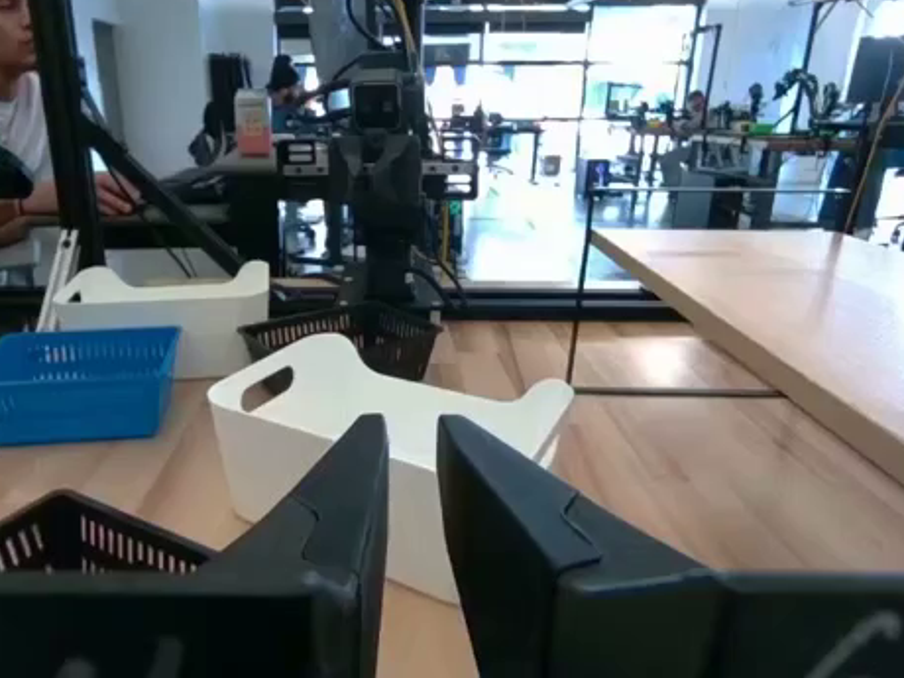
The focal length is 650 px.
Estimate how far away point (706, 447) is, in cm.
48.0
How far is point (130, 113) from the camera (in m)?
4.006
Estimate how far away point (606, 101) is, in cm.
365.1
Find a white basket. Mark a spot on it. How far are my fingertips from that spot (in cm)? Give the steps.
Where the fingertips would meet: pixel (423, 439), depth ≈ 10.9 cm
White basket: pixel (217, 307), depth ≈ 57.6 cm
Ahead = object depth − fingertip depth = 57.6 − 10.9 = 46.7 cm
Right of the fingertips ≈ -13.9 cm
Down from the fingertips ≈ -3.9 cm
Total distance = √(ahead² + right² + down²) = √(46.7² + (-13.9)² + (-3.9)²) = 48.9 cm
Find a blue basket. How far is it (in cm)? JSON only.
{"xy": [63, 386], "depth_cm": 46.3}
